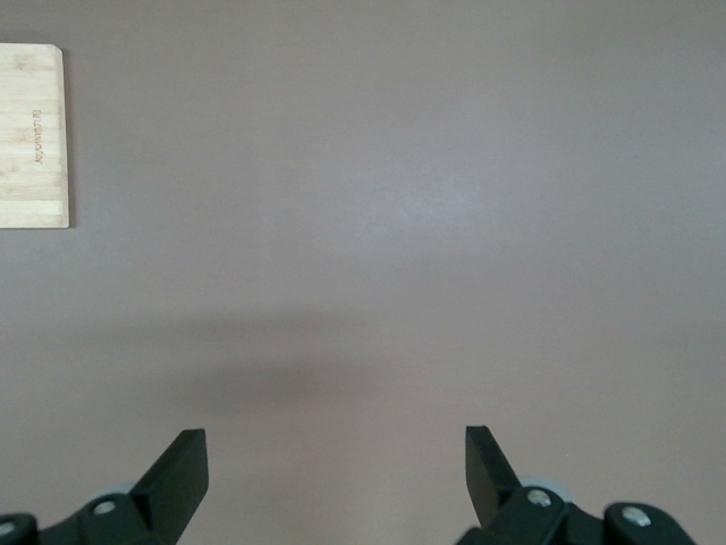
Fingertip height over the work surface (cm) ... 45.6
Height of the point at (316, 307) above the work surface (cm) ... 0.0
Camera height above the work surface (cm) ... 61.6
